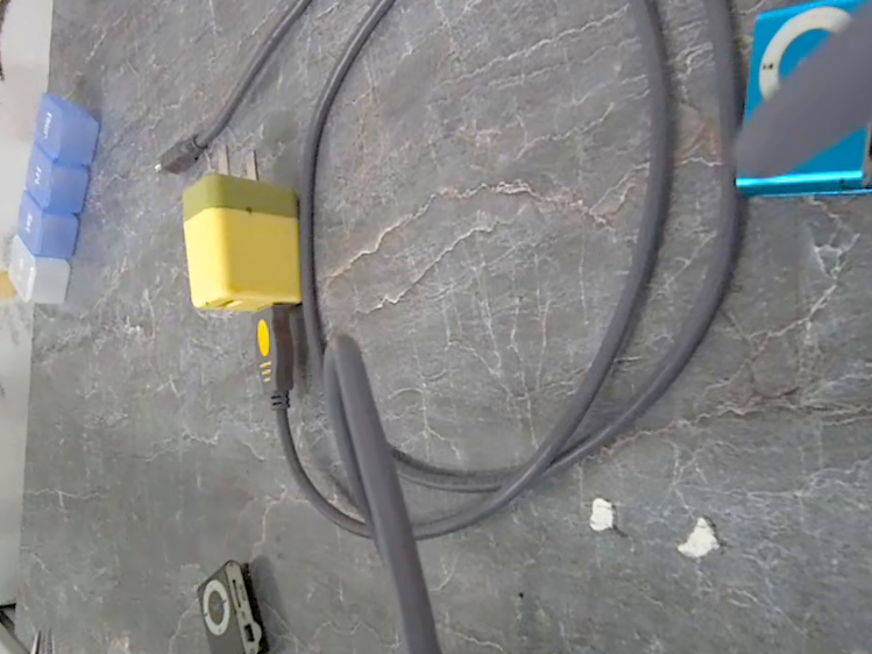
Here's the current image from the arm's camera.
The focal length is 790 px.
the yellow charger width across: 4.4 cm.
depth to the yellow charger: 30.8 cm.
